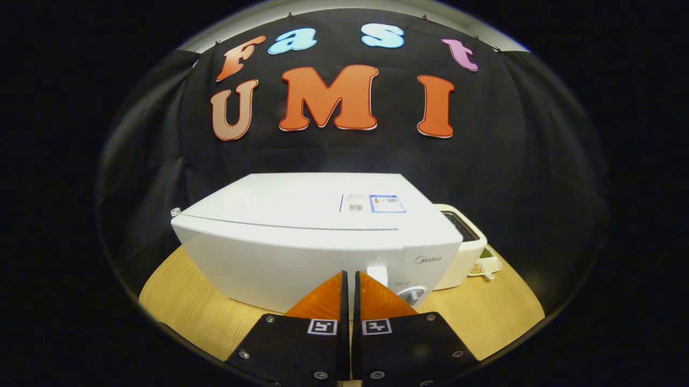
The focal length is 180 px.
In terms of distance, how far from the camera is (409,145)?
1.881 ft

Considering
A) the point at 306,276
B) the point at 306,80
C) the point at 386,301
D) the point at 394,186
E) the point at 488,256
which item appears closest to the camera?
the point at 386,301

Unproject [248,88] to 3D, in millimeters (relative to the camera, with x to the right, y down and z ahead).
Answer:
(-408, -521, 476)

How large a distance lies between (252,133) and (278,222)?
0.592 meters

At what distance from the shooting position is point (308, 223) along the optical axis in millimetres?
183

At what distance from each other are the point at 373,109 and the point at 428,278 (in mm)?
578

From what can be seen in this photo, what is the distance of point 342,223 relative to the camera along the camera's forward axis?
0.605ft

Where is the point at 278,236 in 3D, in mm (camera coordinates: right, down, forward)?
(-70, 40, 159)

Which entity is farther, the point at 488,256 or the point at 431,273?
the point at 488,256

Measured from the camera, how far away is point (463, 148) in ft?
1.844

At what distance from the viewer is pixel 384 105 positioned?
51.4 centimetres

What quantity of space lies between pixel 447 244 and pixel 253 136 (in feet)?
2.359

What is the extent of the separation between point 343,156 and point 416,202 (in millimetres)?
421

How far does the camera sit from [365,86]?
0.483 meters

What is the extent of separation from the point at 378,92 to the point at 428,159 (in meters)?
0.337

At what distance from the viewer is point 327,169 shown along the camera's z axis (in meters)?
0.618

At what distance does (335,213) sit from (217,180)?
0.791 metres

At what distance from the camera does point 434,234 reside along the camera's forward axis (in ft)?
0.539

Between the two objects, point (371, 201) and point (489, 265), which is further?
point (489, 265)

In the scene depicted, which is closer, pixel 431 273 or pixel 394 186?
pixel 431 273

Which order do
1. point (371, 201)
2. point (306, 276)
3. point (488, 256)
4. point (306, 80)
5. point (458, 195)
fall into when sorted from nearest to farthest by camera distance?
point (306, 276) < point (371, 201) < point (488, 256) < point (306, 80) < point (458, 195)

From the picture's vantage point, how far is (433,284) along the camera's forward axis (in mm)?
194

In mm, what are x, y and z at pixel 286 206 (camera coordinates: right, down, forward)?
(-83, 8, 221)
